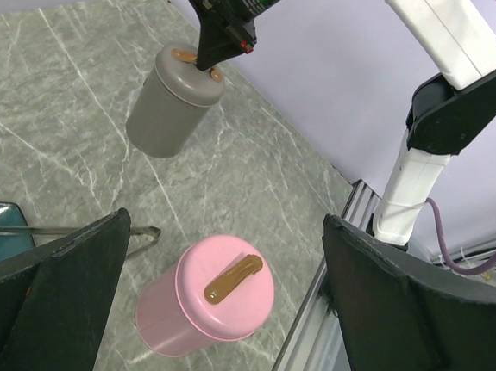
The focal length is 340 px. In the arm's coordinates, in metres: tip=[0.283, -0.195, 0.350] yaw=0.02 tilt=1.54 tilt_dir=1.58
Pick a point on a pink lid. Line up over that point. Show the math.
Pink lid: pixel (242, 312)
Going straight down, the gripper lands at: (84, 350)
Gap right in the image ~ 0.113 m
Gap up in the image ~ 0.023 m
Image right, in the arm's axes = (cos(yaw), sin(yaw)) = (cos(0.02), sin(0.02)) = (1.000, 0.020)
Image up, in the arm's axes = (-sin(yaw), cos(yaw)) = (-0.020, 1.000)
Move = gap right * image right + gap up * image up = 0.113 * (1.000, 0.020) + 0.023 * (-0.020, 1.000) = (0.113, 0.025) m
Target = tip + move = (0.283, -0.195) + (0.113, 0.025) = (0.396, -0.170) m
Length of the move = sqrt(0.113**2 + 0.025**2) = 0.116 m
Lined up already (within 0.02 m)? 0.116 >= 0.02, so no
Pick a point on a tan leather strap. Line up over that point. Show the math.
Tan leather strap: pixel (250, 264)
Going straight down, the gripper lands at: (84, 350)
Gap right in the image ~ 0.116 m
Gap up in the image ~ 0.069 m
Image right, in the arm's axes = (cos(yaw), sin(yaw)) = (cos(0.02), sin(0.02)) = (1.000, 0.020)
Image up, in the arm's axes = (-sin(yaw), cos(yaw)) = (-0.020, 1.000)
Move = gap right * image right + gap up * image up = 0.116 * (1.000, 0.020) + 0.069 * (-0.020, 1.000) = (0.115, 0.071) m
Target = tip + move = (0.283, -0.195) + (0.115, 0.071) = (0.398, -0.124) m
Length of the move = sqrt(0.115**2 + 0.071**2) = 0.135 m
Lined up already (within 0.02 m)? 0.135 >= 0.02, so no
